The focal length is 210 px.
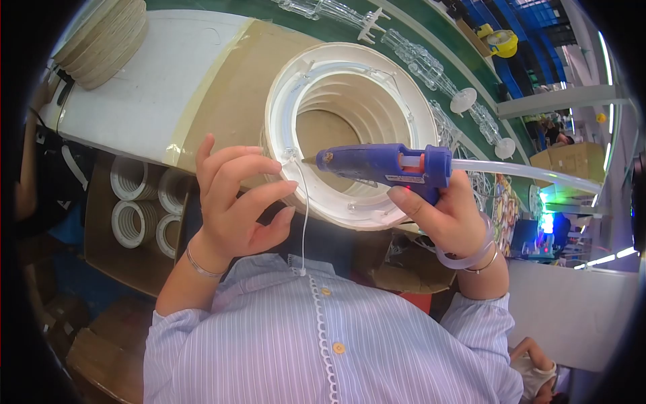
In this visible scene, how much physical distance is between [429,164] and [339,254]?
506mm

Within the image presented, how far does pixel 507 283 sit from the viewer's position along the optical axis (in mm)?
215

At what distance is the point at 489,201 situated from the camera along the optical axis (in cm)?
61.9

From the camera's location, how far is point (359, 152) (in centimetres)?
14.4

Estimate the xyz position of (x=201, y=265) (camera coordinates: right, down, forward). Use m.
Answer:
(-0.142, 0.067, 0.185)

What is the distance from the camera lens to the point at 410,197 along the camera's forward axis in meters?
0.150

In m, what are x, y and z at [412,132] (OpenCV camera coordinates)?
(0.109, -0.098, 0.256)

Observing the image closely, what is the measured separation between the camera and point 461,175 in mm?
141

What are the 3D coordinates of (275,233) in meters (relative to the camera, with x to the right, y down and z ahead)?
(-0.047, 0.024, 0.167)

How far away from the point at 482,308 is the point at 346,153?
278 millimetres

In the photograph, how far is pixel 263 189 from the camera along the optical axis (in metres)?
0.142

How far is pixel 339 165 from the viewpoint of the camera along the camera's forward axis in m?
0.160

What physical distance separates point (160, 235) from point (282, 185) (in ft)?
3.265

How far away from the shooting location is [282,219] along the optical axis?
16.5 centimetres

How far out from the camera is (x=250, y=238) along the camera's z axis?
0.570ft
